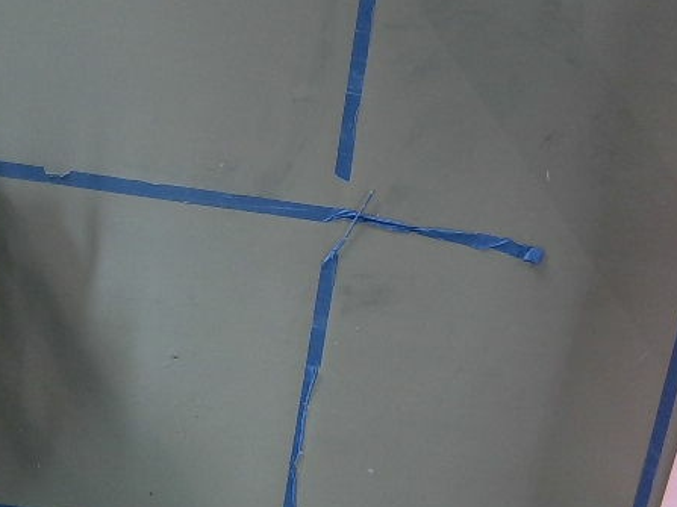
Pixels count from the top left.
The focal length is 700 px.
what's the real distance the spot at pixel [97, 488] to the spot at pixel [315, 321]
Use m. 0.191
Camera distance of the spot at pixel [91, 444]? Use m. 0.465
What's the camera depth reading for the spot at pixel [327, 38]? Use m. 0.436
From where this photo was taken, how far away is the spot at pixel [97, 488]? Use m. 0.469
How far off is the spot at pixel [105, 161] from the spot at pixel [176, 147]? Use m. 0.046
